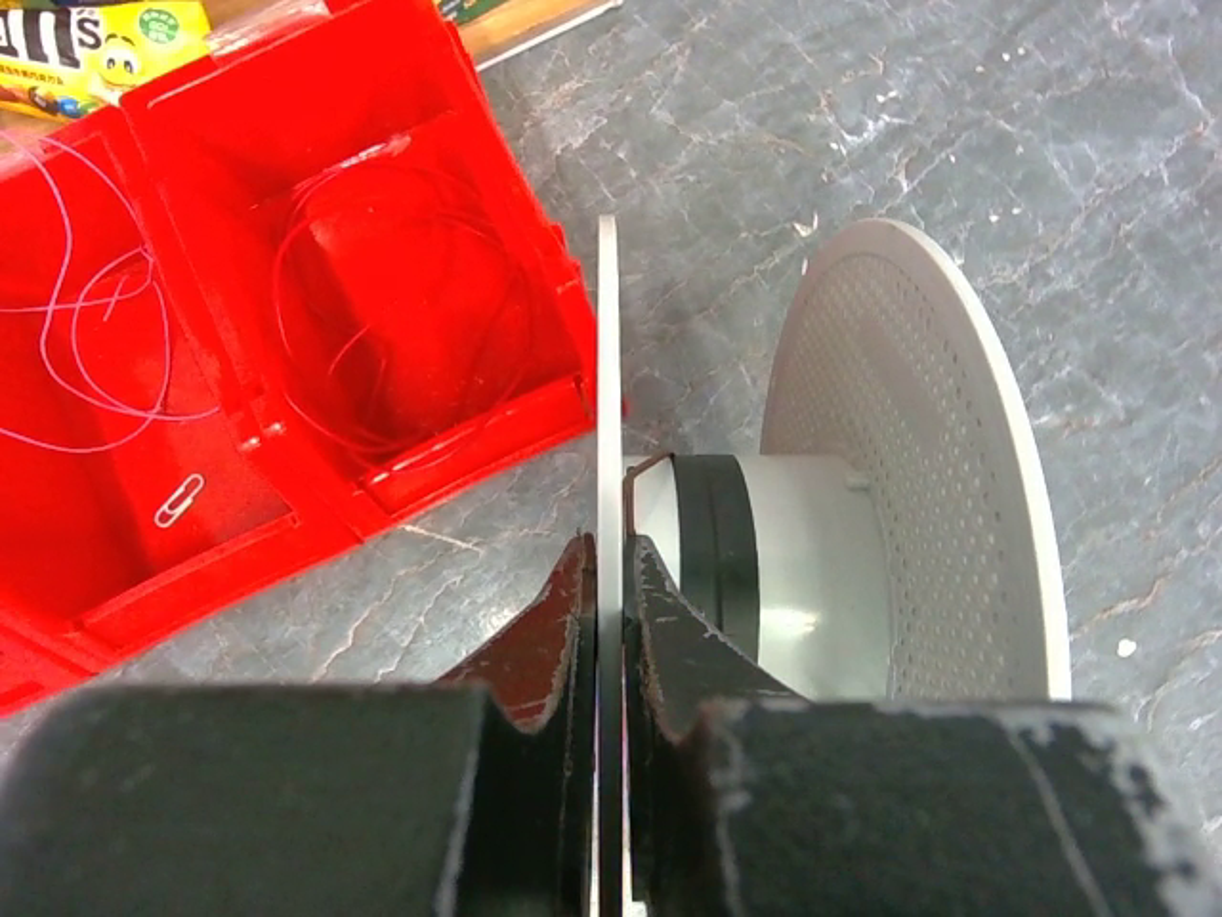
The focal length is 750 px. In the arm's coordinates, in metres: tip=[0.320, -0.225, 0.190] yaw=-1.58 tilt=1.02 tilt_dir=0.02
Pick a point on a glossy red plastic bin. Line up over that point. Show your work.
Glossy red plastic bin: at (379, 325)
Spot straight below the gripper: (611, 558)
Offset right in the image ≈ -0.114 m
Offset up in the image ≈ 0.107 m
Image right, in the arm's axes = (cos(yaw), sin(yaw)) = (cos(-1.58), sin(-1.58)) = (-0.009, -1.000)
Image up, in the arm's axes = (-sin(yaw), cos(yaw)) = (1.000, -0.009)
Move = offset right × image right + offset up × image up = -0.114 × (-0.009, -1.000) + 0.107 × (1.000, -0.009) = (0.108, 0.113) m
New position = tip + move = (0.320, -0.225) + (0.108, 0.113) = (0.428, -0.112) m
Distance to move = √(0.108² + 0.113²) = 0.156 m
Lined up already (within 0.02 m)? 0.156 ≥ 0.02, so no
